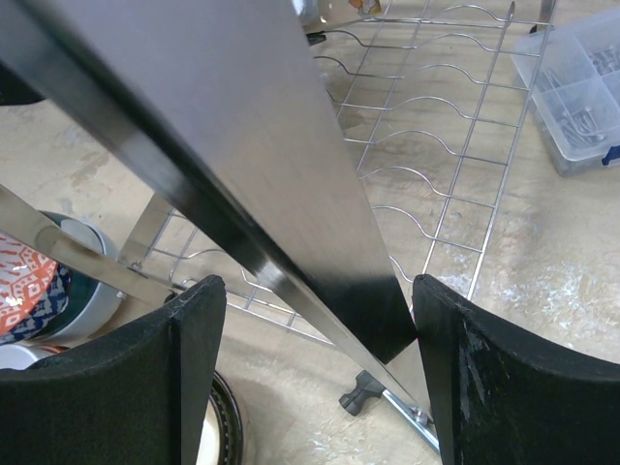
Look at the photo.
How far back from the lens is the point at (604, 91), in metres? 0.333m, roughly.
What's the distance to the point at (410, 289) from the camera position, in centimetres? 35.4cm or so.
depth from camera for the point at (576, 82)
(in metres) The depth is 0.344m.
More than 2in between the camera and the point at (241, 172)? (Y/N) Y
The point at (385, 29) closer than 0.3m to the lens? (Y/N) N
